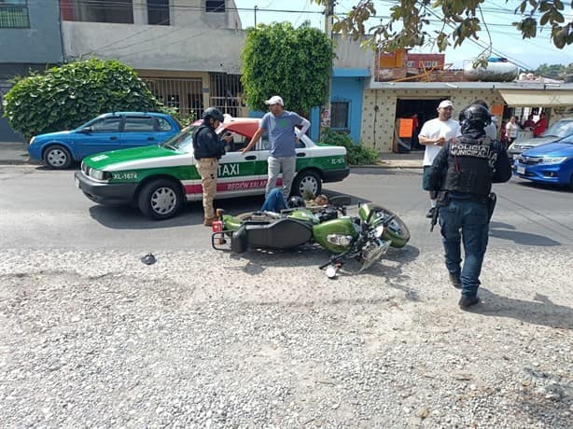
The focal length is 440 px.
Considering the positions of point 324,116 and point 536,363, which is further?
point 324,116

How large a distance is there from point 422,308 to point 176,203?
400cm

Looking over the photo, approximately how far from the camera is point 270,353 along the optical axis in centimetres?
319

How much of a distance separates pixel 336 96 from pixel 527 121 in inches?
349

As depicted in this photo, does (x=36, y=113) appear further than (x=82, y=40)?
No

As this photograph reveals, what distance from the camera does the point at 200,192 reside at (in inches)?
261

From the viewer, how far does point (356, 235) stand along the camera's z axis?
480 centimetres

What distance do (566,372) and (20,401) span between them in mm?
3561

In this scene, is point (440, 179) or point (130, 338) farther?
point (440, 179)

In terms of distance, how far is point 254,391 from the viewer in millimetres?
2768

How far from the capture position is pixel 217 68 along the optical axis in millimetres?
16969

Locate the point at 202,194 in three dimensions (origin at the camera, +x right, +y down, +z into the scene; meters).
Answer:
(-1.24, -0.30, 6.50)

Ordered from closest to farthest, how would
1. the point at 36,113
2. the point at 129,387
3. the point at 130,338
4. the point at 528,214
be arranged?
the point at 129,387
the point at 130,338
the point at 528,214
the point at 36,113

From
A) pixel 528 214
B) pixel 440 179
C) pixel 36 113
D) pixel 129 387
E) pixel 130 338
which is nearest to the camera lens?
pixel 129 387

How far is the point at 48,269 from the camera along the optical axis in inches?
180

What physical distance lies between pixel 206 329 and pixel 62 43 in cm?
1626

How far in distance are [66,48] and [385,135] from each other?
500 inches

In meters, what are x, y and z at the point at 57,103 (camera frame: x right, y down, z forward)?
(-6.72, -3.24, 12.79)

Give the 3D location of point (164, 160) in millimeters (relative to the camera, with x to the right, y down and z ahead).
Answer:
(-1755, -773, 6289)

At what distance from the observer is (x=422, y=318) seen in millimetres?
3768

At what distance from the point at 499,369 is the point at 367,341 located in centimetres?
93

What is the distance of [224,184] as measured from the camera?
678 centimetres

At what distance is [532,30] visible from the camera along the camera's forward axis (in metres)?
2.64
